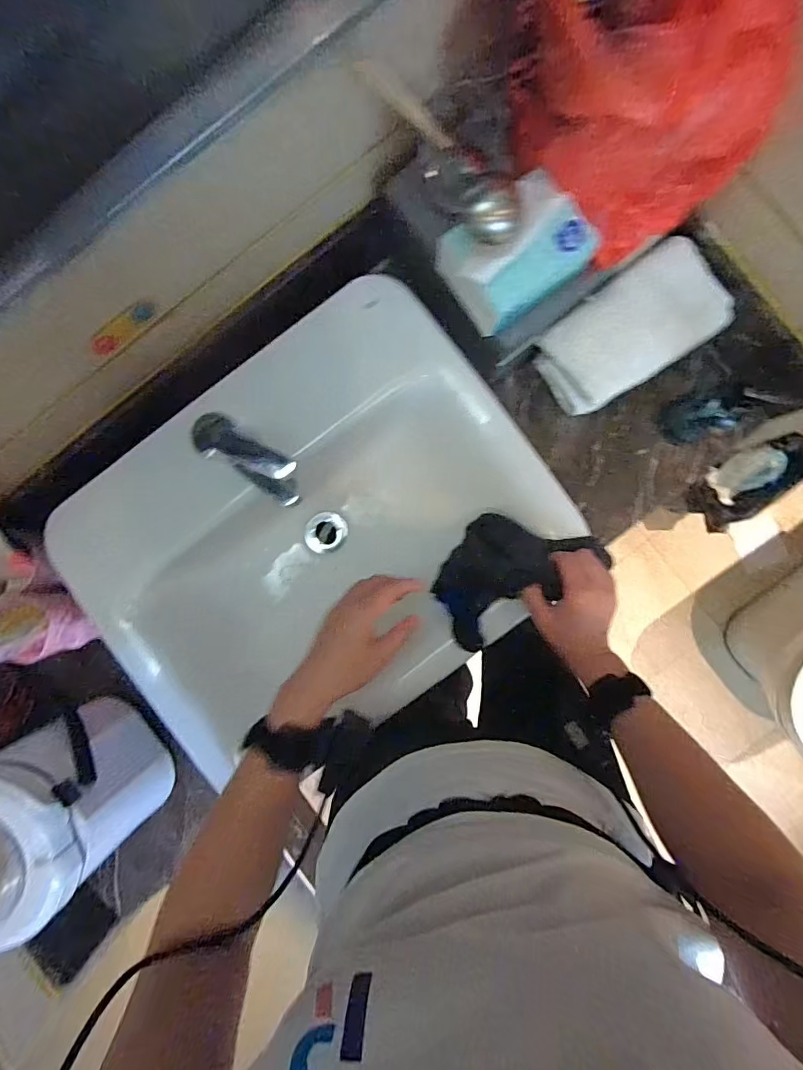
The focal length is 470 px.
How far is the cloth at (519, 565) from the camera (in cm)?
54.5
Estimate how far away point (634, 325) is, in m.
0.540
